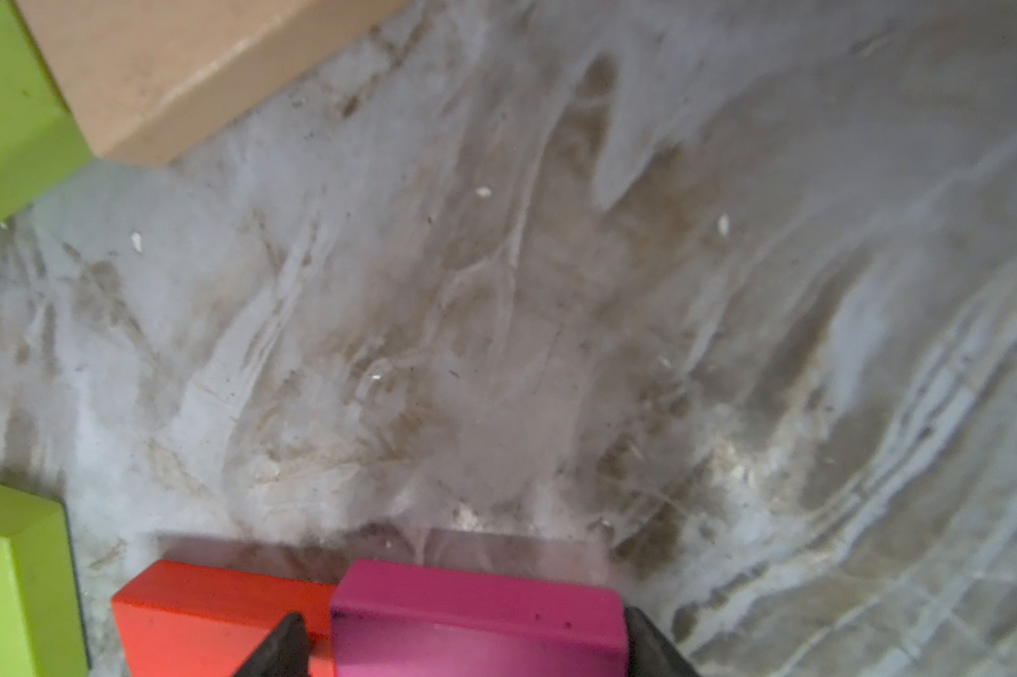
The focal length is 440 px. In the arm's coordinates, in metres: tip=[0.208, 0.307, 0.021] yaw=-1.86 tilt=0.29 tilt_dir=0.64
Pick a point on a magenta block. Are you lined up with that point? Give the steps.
Magenta block: pixel (477, 647)
Going straight down, the gripper lands at: (466, 634)
Offset right in the picture ≈ 0.003 m
Offset up in the picture ≈ 0.004 m
Picture right, in the arm's axes = (cos(yaw), sin(yaw)) = (cos(-1.86), sin(-1.86)) = (-0.285, -0.958)
Picture up, in the arm's axes = (-sin(yaw), cos(yaw)) = (0.958, -0.285)
Move = offset right × picture right + offset up × picture up = 0.003 × (-0.285, -0.958) + 0.004 × (0.958, -0.285) = (0.003, -0.004) m
Goal = tip + move = (0.208, 0.307) + (0.003, -0.004) = (0.211, 0.303) m
Length of the move = √(0.003² + (-0.004)²) = 0.005 m
Lined up (within 0.02 m)? 0.005 < 0.02, so yes
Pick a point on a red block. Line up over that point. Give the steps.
Red block: pixel (211, 626)
Going straight down, the gripper lands at: (466, 634)
Offset right in the picture ≈ -0.059 m
Offset up in the picture ≈ -0.004 m
Picture right, in the arm's axes = (cos(yaw), sin(yaw)) = (cos(-1.86), sin(-1.86)) = (-0.285, -0.958)
Picture up, in the arm's axes = (-sin(yaw), cos(yaw)) = (0.958, -0.285)
Move = offset right × picture right + offset up × picture up = -0.059 × (-0.285, -0.958) + (-0.004) × (0.958, -0.285) = (0.013, 0.058) m
Goal = tip + move = (0.208, 0.307) + (0.013, 0.058) = (0.221, 0.365) m
Length of the move = √(0.013² + 0.058²) = 0.059 m
Lined up before moving (within 0.02 m)? 0.059 ≥ 0.02, so no
